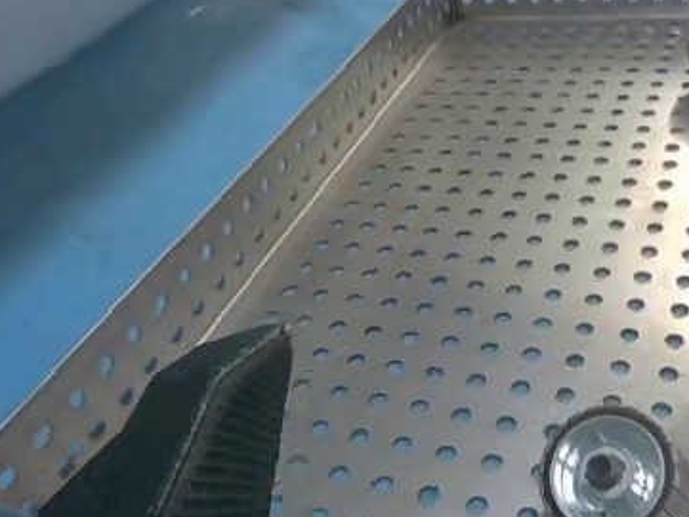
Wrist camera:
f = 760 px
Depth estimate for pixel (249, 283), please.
31 cm
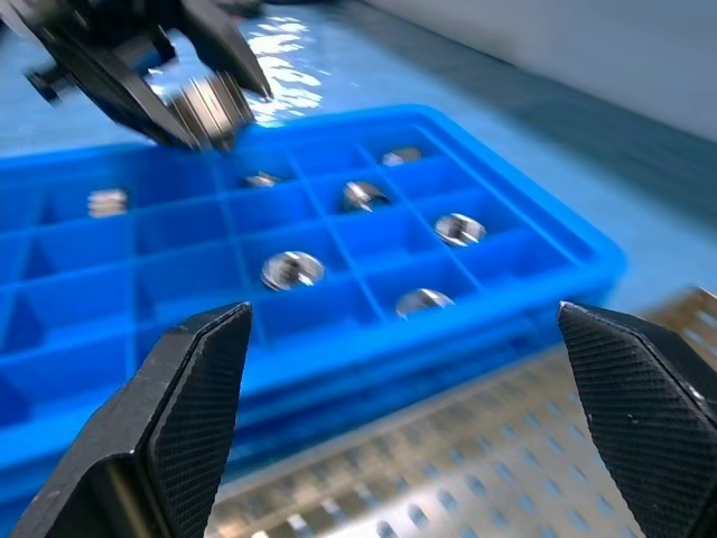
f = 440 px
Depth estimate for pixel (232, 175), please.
31 cm
